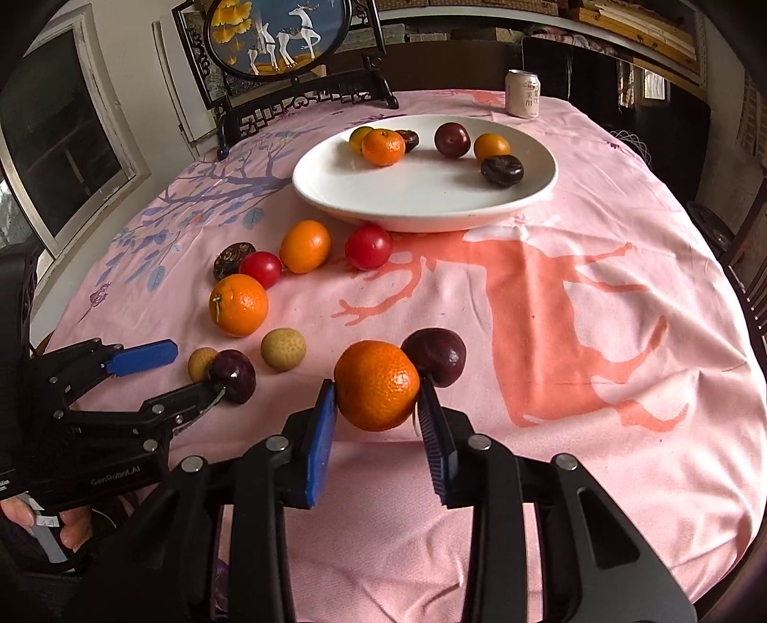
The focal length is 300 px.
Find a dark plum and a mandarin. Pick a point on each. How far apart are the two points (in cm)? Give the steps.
Dark plum: at (434, 357), depth ≈ 12.2 cm
Mandarin: at (377, 386), depth ≈ 10.7 cm
Offset across the image ≈ 2.5 cm
Depth offset = 12.2 - 10.7 = 1.5 cm
Total distance = √(offset across the image² + depth offset²) = √(2.5² + 1.5²) = 2.9 cm
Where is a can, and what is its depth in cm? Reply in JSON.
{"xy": [523, 94], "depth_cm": 35.5}
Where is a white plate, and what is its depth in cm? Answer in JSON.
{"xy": [431, 221], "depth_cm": 17.5}
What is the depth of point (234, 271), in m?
0.205
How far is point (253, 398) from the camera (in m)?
0.153
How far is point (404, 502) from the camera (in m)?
0.103
